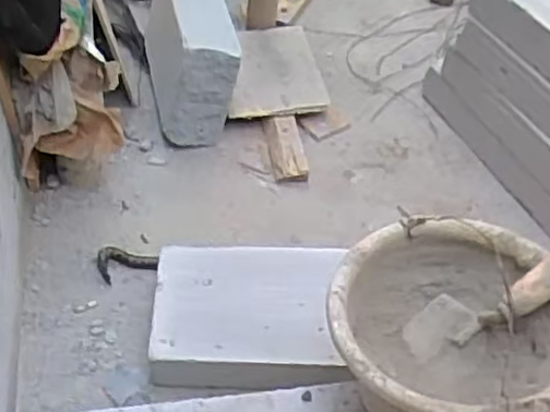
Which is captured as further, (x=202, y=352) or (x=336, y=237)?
(x=336, y=237)

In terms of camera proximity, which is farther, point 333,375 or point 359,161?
point 359,161

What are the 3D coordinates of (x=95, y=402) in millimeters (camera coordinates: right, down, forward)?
(-259, 285, 1094)

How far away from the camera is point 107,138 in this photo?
1270 millimetres

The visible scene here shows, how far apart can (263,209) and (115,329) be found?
0.348 m

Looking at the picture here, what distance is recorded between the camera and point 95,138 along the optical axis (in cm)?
126.6

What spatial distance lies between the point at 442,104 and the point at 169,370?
753mm

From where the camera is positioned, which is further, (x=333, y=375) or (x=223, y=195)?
(x=223, y=195)

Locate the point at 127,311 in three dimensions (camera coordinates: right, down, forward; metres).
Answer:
(-0.233, 0.166, 1.195)

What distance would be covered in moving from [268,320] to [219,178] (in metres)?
0.384

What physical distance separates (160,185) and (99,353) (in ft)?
1.202

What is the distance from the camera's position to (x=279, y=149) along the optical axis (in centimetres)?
144.3

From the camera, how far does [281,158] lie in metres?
1.423

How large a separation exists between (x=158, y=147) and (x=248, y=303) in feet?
1.509

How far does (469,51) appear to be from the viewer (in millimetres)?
1379

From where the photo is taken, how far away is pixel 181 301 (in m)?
1.112

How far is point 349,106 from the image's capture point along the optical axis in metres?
1.540

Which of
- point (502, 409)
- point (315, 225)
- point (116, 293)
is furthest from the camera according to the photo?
point (315, 225)

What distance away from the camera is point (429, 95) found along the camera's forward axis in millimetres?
1529

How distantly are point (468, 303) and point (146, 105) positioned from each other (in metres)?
0.855

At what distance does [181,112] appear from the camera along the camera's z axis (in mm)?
1422

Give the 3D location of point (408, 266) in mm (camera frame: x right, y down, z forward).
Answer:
(153, 70, 903)

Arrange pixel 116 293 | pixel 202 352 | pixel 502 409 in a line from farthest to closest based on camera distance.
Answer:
pixel 116 293 → pixel 202 352 → pixel 502 409
